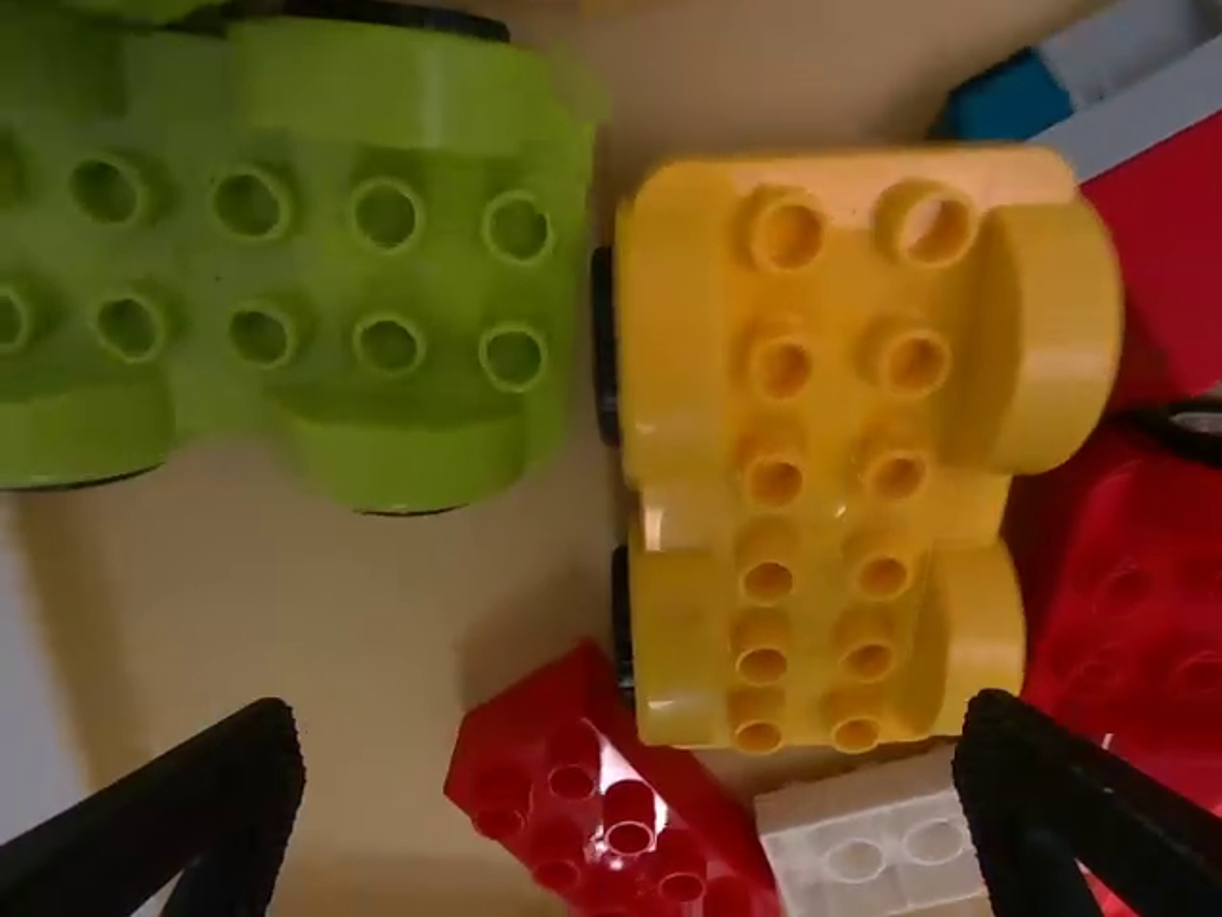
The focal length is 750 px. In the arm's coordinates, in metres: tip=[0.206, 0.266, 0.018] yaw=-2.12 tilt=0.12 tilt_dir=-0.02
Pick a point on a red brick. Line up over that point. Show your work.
Red brick: at (611, 791)
Going straight down, the gripper lands at: (636, 671)
Offset right in the image ≈ -0.005 m
Offset up in the image ≈ -0.037 m
Image right, in the arm's axes = (cos(yaw), sin(yaw)) = (cos(-2.12), sin(-2.12)) = (-0.522, -0.853)
Image up, in the arm's axes = (-sin(yaw), cos(yaw)) = (0.853, -0.522)
Move = offset right × image right + offset up × image up = -0.005 × (-0.522, -0.853) + (-0.037) × (0.853, -0.522) = (-0.029, 0.024) m
New position = tip + move = (0.206, 0.266) + (-0.029, 0.024) = (0.177, 0.290) m
Length of the move = √((-0.029)² + 0.024²) = 0.038 m
Lined up before moving (within 0.02 m)? 0.038 ≥ 0.02, so no
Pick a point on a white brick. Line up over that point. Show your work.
White brick: at (877, 841)
Going straight down, the gripper lands at: (636, 671)
Offset right in the image ≈ 0.046 m
Offset up in the image ≈ -0.054 m
Image right, in the arm's axes = (cos(yaw), sin(yaw)) = (cos(-2.12), sin(-2.12)) = (-0.522, -0.853)
Image up, in the arm's axes = (-sin(yaw), cos(yaw)) = (0.853, -0.522)
Move = offset right × image right + offset up × image up = 0.046 × (-0.522, -0.853) + (-0.054) × (0.853, -0.522) = (-0.070, -0.011) m
New position = tip + move = (0.206, 0.266) + (-0.070, -0.011) = (0.136, 0.255) m
Length of the move = √((-0.070)² + (-0.011)²) = 0.071 m
Lined up before moving (within 0.02 m)? 0.071 ≥ 0.02, so no
